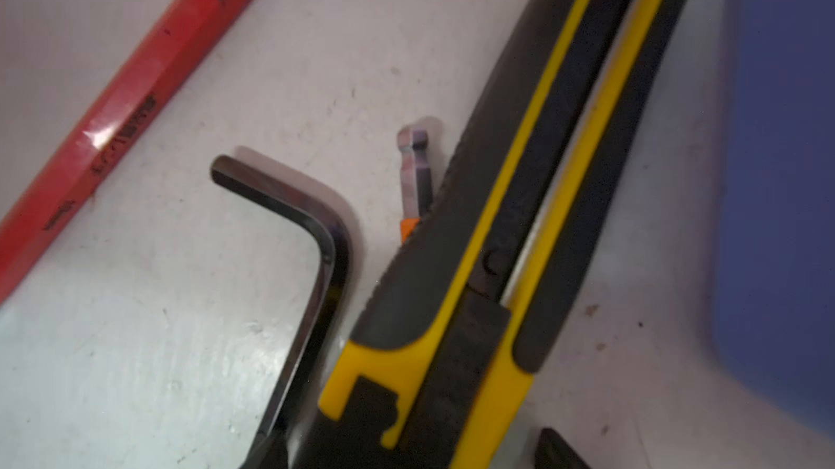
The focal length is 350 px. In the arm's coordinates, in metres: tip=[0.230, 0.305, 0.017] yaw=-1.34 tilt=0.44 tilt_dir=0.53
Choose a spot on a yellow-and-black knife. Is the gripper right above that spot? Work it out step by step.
Yellow-and-black knife: pixel (462, 318)
Going straight down, the gripper lands at: (401, 450)
Gap right in the picture ~ 0.015 m
Gap up in the picture ~ 0.039 m
Picture right, in the arm's axes = (cos(yaw), sin(yaw)) = (cos(-1.34), sin(-1.34)) = (0.229, -0.973)
Picture up, in the arm's axes = (-sin(yaw), cos(yaw)) = (0.973, 0.229)
Move = gap right * picture right + gap up * picture up = 0.015 * (0.229, -0.973) + 0.039 * (0.973, 0.229) = (0.041, -0.006) m
New position = tip + move = (0.230, 0.305) + (0.041, -0.006) = (0.271, 0.299) m
Distance to move = sqrt(0.041**2 + (-0.006)**2) = 0.041 m
Lined up (within 0.02 m)? 0.041 >= 0.02, so no
